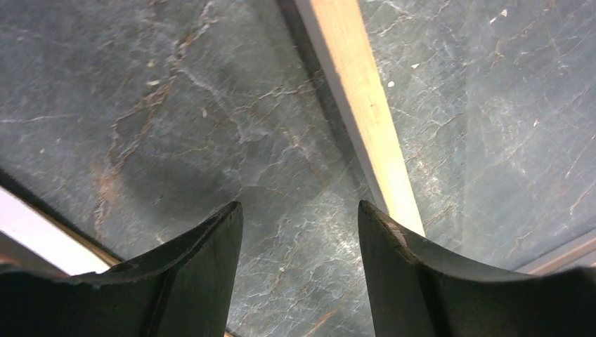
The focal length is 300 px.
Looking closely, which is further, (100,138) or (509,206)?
(509,206)

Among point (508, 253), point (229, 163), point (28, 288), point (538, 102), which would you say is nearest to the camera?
point (28, 288)

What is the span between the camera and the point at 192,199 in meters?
0.146

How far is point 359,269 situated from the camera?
0.670 feet

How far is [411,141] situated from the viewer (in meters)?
0.162

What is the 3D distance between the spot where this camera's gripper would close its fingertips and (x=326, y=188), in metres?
0.022

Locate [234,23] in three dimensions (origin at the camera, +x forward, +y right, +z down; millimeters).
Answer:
(114, -26, -55)

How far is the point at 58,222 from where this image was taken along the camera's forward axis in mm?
132

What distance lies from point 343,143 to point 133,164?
0.096 metres

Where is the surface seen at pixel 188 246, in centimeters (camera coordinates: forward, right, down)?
(8.9, -3.4, 2.3)

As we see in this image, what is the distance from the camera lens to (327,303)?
21.3 cm

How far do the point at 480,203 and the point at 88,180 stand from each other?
22.4 cm

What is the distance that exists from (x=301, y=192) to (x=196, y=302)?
0.086m

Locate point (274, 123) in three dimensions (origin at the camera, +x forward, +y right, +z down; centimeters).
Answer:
(13.7, -1.3, -2.1)

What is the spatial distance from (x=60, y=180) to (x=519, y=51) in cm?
22.1

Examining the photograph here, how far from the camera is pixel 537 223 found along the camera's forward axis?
0.759 ft

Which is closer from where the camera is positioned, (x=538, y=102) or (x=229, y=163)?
(x=229, y=163)

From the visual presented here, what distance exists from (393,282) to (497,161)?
140mm

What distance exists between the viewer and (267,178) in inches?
5.93

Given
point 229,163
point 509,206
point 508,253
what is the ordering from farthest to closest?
point 508,253, point 509,206, point 229,163

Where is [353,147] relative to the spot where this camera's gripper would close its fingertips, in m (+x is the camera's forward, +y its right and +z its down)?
(0.006, 0.028, -0.030)

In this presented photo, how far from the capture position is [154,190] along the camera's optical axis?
13.9cm

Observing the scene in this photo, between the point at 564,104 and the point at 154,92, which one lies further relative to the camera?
the point at 564,104

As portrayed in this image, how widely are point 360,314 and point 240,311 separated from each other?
0.308 feet

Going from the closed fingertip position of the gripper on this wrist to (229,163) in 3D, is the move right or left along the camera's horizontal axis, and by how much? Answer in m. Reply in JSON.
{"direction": "left", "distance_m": 0.032}

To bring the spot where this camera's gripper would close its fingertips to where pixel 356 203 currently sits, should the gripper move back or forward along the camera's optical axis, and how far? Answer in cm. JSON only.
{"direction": "forward", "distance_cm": 2.5}

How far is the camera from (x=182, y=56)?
0.376 feet
